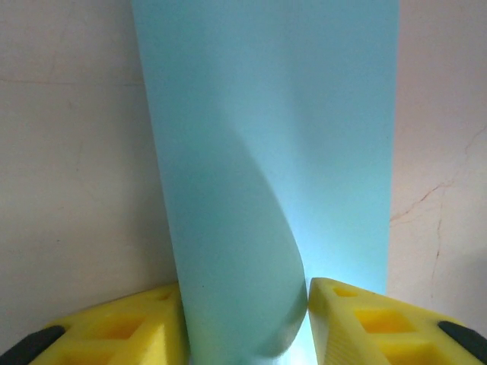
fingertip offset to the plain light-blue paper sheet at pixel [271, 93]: 0 inches to the right; 2 inches up; 1 inch forward.
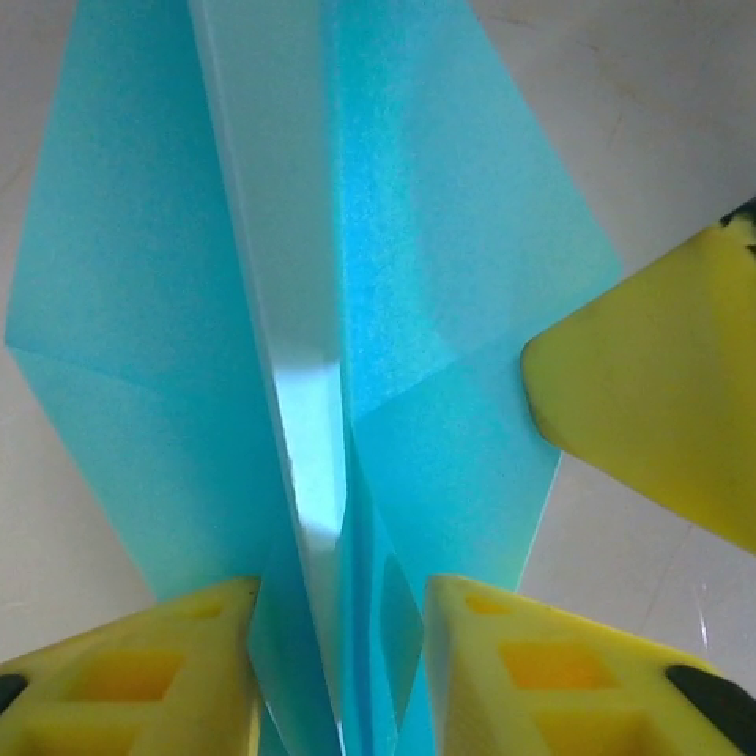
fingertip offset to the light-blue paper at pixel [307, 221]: 0 inches to the left; 2 inches up; 2 inches forward.
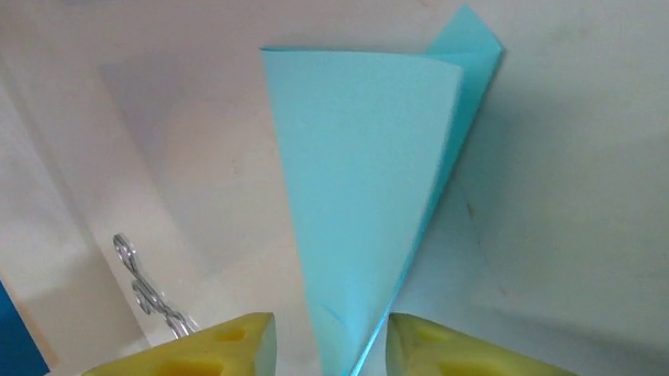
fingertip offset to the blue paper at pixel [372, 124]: 0 inches to the right; 1 inch up; 2 inches forward.
